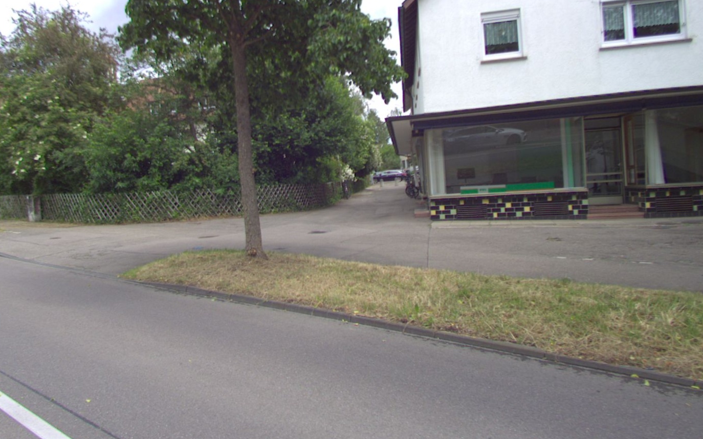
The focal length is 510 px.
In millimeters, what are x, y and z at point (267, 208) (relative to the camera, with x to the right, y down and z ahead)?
(-3450, -429, 20667)

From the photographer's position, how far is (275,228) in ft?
50.6

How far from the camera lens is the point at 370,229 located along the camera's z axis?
45.5 ft

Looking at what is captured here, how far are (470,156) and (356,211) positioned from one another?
4.94 m

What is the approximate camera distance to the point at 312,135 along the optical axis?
20.7 metres

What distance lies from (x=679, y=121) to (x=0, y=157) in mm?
28041

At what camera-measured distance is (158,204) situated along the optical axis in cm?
1892

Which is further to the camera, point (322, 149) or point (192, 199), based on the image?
point (322, 149)

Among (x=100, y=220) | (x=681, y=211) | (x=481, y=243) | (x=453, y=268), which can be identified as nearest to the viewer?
(x=453, y=268)

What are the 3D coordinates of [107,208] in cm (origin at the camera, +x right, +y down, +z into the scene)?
(-946, -38, 1887)

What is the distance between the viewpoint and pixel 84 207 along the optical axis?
19048 mm

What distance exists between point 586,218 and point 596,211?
50cm

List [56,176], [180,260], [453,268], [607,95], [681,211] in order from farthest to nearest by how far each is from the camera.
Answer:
[56,176]
[681,211]
[607,95]
[180,260]
[453,268]

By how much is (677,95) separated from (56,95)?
20.8 m

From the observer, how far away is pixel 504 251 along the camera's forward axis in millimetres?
9588

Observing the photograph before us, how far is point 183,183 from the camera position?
19098 mm

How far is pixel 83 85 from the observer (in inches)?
860

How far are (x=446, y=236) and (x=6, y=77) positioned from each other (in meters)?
19.6

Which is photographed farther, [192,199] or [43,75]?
[43,75]

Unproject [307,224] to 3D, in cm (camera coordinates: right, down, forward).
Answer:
(-143, 16, 1629)

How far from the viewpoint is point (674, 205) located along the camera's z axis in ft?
47.2

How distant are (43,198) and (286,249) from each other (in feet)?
51.9
